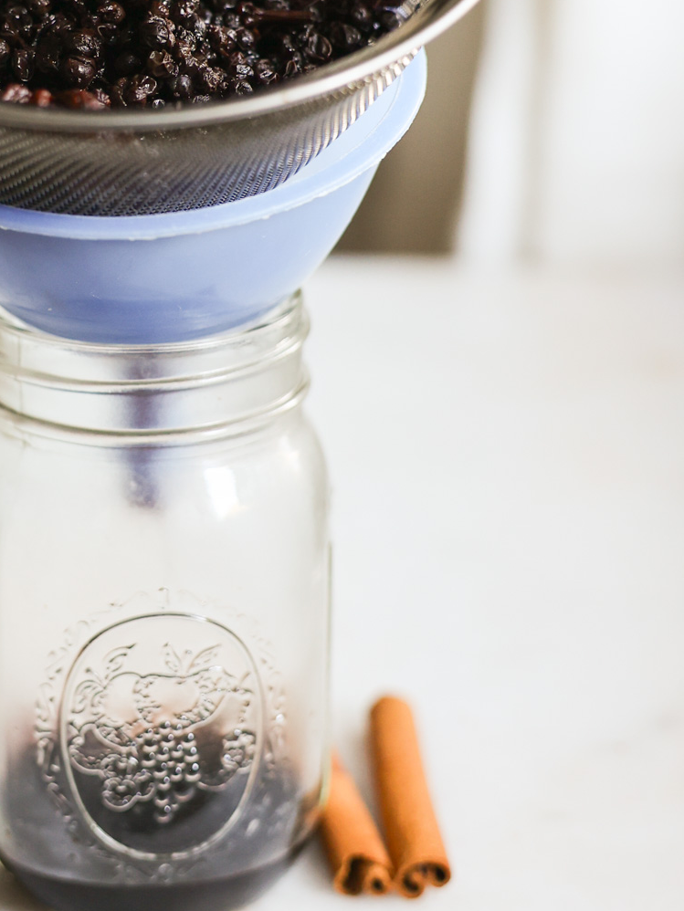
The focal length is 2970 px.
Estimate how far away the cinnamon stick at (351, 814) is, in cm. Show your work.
Endpoints: (334, 751), (368, 893)
Actual span ≈ 3.0 cm
Span in pixels = √((368 - 334)² + (893 - 751)²) = 146 px
Distance from the camera = focal length × actual span / span in pixels = 2970 × 3.0 / 146 = 61.0 cm
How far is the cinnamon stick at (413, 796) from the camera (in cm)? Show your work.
Endpoints: (383, 695), (422, 892)
Actual span ≈ 4.2 cm
Span in pixels = √((422 - 383)² + (892 - 695)²) = 201 px
Distance from the camera = focal length × actual span / span in pixels = 2970 × 4.2 / 201 = 62.1 cm
